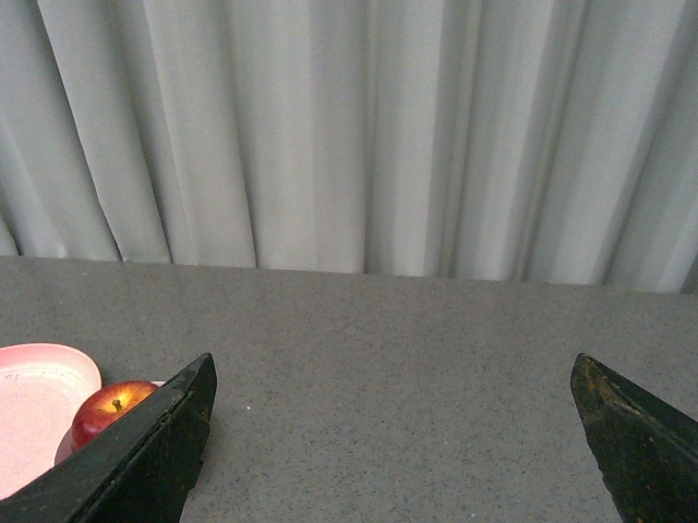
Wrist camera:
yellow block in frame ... N
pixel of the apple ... x=107, y=409
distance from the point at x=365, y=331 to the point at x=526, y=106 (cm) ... 35
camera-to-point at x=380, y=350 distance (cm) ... 53
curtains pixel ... x=349, y=131
